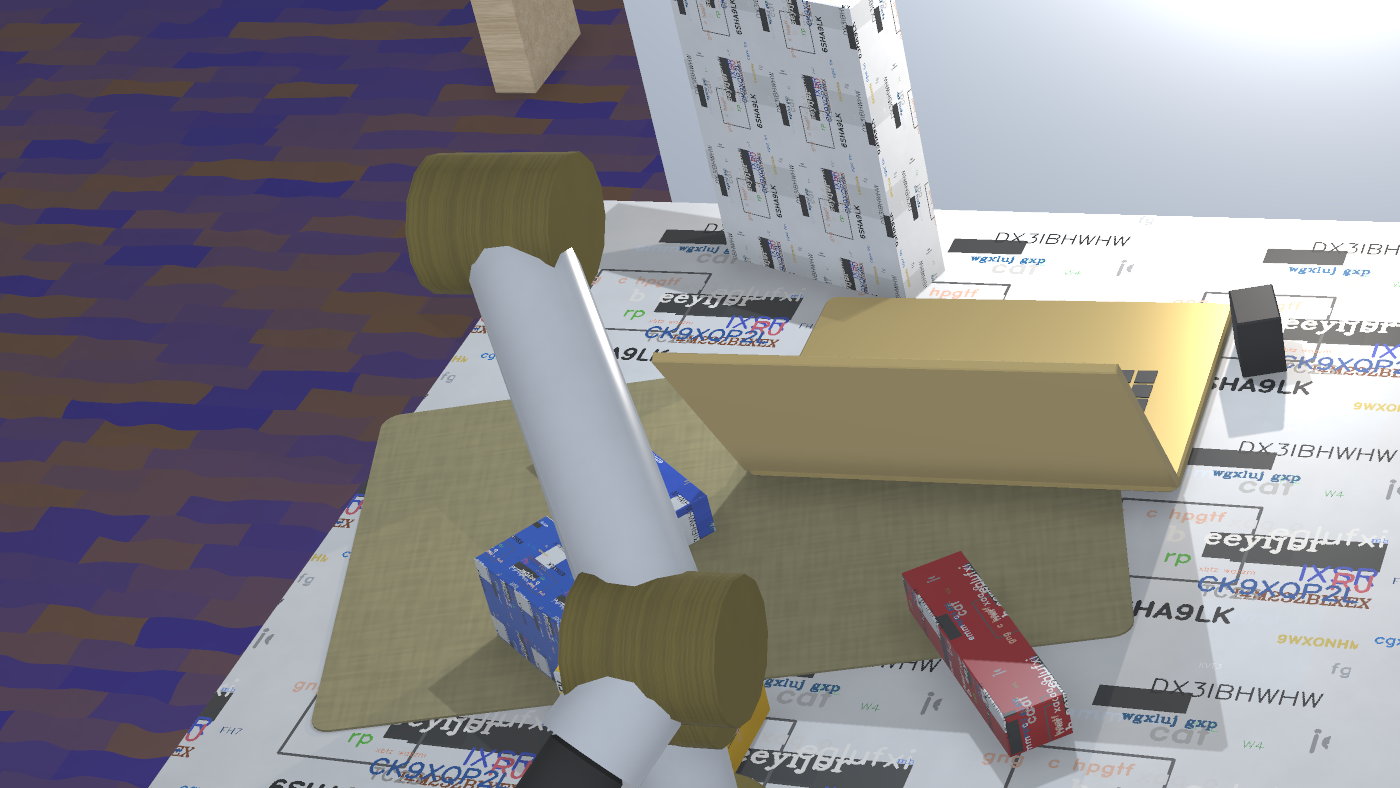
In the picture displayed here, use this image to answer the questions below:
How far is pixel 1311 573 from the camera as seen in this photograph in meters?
2.160

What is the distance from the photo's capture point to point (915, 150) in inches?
98.62

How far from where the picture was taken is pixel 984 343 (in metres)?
2.455

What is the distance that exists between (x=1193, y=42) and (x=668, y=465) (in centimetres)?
70.9

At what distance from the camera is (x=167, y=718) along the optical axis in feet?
10.770

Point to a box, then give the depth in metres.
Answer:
[987,654], 2.099 metres

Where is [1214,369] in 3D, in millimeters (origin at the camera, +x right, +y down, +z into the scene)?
(405, -19, 2367)

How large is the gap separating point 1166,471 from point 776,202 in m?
0.503

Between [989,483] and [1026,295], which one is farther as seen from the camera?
[1026,295]

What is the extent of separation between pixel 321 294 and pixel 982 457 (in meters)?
1.838

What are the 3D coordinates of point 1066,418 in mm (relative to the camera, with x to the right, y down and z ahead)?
(264, 18, 2167)

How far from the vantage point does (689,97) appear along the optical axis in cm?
297.6

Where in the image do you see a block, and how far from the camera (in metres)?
[1257,330], 2.341 metres

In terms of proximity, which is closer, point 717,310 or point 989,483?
point 989,483

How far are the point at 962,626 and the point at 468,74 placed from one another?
239.8 centimetres

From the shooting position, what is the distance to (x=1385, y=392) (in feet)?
7.598

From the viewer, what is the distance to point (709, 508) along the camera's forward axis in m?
2.327

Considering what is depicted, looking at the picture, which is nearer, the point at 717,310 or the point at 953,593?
the point at 953,593

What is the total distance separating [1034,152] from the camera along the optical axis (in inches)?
112.90
